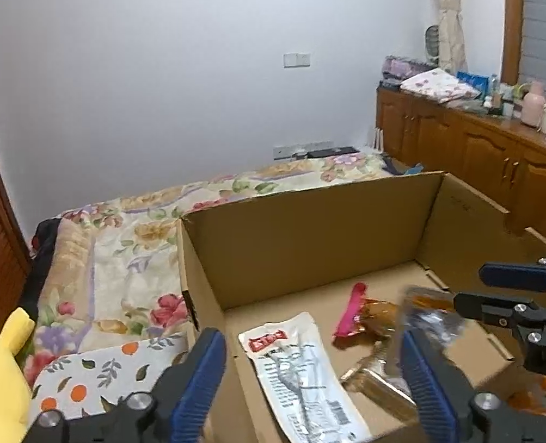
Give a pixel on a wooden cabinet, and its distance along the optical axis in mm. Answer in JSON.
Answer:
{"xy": [480, 147], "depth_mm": 1386}

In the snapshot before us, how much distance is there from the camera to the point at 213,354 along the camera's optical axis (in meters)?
0.102

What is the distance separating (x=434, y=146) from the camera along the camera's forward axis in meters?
1.730

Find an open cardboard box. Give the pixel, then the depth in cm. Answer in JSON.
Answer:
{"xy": [305, 224], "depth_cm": 33.9}

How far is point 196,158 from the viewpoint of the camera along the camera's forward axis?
2.013 metres

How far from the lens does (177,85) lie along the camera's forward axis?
175.7 centimetres

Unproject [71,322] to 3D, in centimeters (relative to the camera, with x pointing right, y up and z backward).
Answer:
(-45.4, -21.0, -62.0)

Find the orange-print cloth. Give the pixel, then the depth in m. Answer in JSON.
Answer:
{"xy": [110, 375], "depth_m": 0.285}

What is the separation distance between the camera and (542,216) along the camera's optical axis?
3.581 feet

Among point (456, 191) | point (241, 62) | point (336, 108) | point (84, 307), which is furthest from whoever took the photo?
point (336, 108)

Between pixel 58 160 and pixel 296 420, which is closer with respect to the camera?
pixel 296 420

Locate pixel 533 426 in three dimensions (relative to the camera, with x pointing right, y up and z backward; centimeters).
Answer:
(6.3, -5.0, -5.2)

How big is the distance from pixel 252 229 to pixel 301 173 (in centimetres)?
107.7

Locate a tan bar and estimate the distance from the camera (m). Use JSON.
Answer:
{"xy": [379, 390], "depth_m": 0.248}

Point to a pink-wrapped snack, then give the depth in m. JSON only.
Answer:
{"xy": [352, 311], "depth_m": 0.318}

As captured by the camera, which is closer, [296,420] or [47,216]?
[296,420]

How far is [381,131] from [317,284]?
2.090 m

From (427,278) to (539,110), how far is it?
58.86 inches

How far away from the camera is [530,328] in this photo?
122 millimetres

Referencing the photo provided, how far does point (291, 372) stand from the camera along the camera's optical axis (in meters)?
0.266

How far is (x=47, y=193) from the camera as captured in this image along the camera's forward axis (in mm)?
1757

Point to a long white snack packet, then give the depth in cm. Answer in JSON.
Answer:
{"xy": [312, 387], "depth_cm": 25.2}

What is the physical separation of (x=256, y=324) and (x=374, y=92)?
2.189 meters
